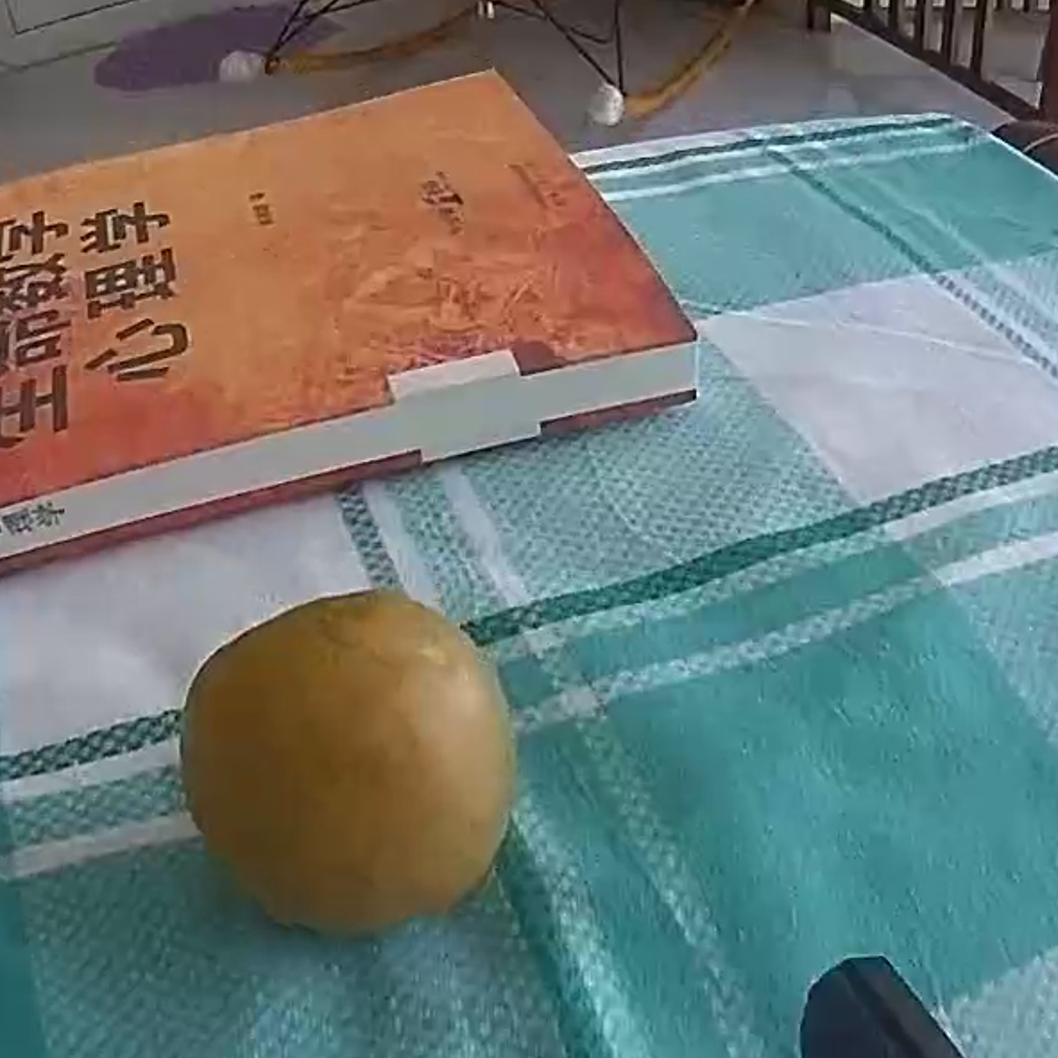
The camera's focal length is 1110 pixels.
Q: Can you tell how far the checked cloth @ (978, 682) is from the camera?
1) 17.8 in
2) 28.4 in
3) 11.1 in
4) 7.0 in
A: 4)
Q: Before the grasp: does the yellow fruit @ (346, 759) fit within a 3.4 in grip aperture?
1) Yes
2) No
A: 1)
